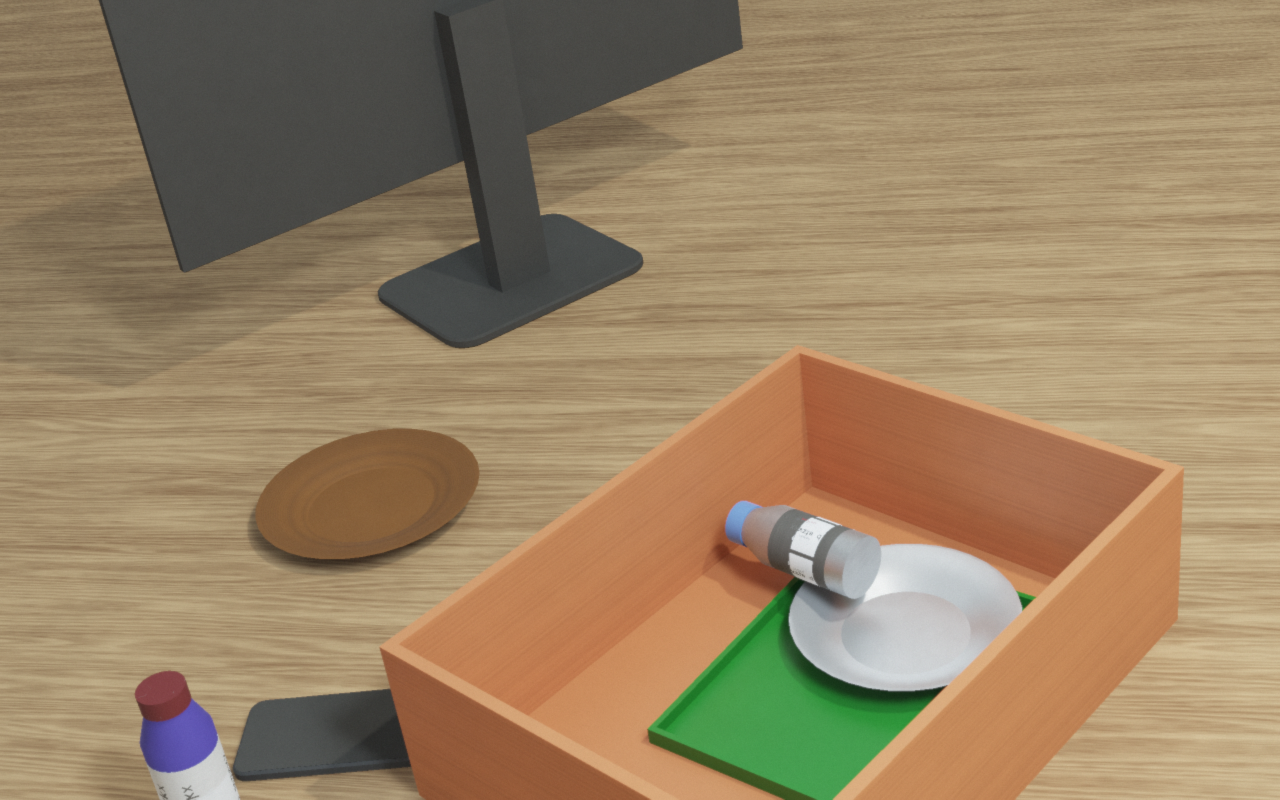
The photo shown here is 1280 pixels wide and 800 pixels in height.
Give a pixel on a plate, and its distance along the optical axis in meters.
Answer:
(367, 493), 1.363 meters

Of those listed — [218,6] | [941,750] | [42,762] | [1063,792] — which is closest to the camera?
[941,750]

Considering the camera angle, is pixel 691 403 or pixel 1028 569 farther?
pixel 691 403

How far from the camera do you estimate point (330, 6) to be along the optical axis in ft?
4.71

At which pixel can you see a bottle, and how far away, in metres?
[807, 546], 1.132 metres

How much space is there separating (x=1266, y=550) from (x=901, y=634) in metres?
0.26

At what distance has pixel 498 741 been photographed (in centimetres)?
96.0

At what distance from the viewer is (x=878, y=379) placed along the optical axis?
1.19 metres

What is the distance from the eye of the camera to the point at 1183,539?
1.19 m

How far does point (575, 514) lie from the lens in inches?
43.19

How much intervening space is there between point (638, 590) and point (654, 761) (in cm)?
14.0

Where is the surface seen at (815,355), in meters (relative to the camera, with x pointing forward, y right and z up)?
(1.227, 0.125, 0.032)

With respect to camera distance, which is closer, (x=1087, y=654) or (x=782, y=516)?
(x=1087, y=654)

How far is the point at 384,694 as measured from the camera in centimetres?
114.4

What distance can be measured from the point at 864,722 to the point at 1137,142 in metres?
0.89

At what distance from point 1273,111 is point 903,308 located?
529mm

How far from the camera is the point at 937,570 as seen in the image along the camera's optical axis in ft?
3.82

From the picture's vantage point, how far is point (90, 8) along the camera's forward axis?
8.601 ft

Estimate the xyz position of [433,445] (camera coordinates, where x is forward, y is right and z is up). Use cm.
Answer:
(139.3, -16.7, -3.7)
